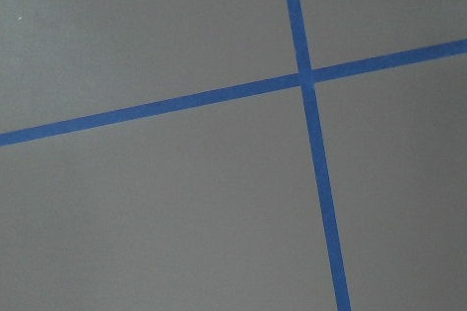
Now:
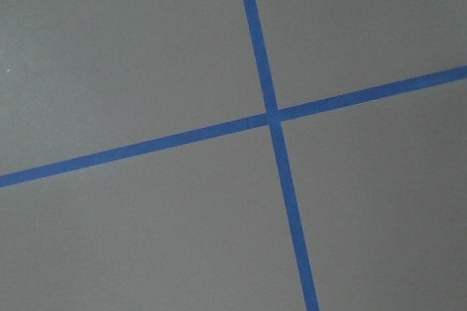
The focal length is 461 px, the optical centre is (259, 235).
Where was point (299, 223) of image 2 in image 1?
[329, 194]
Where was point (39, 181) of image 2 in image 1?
[50, 139]
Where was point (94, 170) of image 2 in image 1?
[110, 129]
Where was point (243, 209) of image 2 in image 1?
[269, 177]
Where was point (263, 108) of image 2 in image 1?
[295, 68]
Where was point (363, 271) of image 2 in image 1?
[395, 249]
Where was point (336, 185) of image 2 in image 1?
[371, 155]
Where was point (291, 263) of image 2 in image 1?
[319, 237]
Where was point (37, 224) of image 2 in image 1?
[46, 185]
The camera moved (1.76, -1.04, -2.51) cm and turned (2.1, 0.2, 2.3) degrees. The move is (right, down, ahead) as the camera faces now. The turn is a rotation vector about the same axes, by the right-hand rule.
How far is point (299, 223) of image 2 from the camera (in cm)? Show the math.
In image 1: (329, 194)
Lens distortion: small
Corrected for the turn = (329, 194) rotated by (-2.1, -0.2, -2.3) degrees = (326, 208)
Parallax in x = 326 − 299 = 27 px
Pixels from centre = 326 − 259 = 67 px
Depth = (focal length × move right − pixels from centre × move ahead) / parallax = (461 × 1.76 − 67 × (-2.51)) / 27 = (811.36 − (-168.17)) / 27 = 979.53 / 27 = 36.3 cm
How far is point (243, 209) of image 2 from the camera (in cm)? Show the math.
In image 1: (269, 177)
Lens distortion: small
Corrected for the turn = (269, 177) rotated by (-2.1, -0.2, -2.3) degrees = (265, 194)
Parallax in x = 265 − 243 = 22 px
Pixels from centre = 265 − 259 = 6 px
Depth = (focal length × move right − pixels from centre × move ahead) / parallax = (461 × 1.76 − 6 × (-2.51)) / 22 = (811.36 − (-15.06)) / 22 = 826.42 / 22 = 37.6 cm
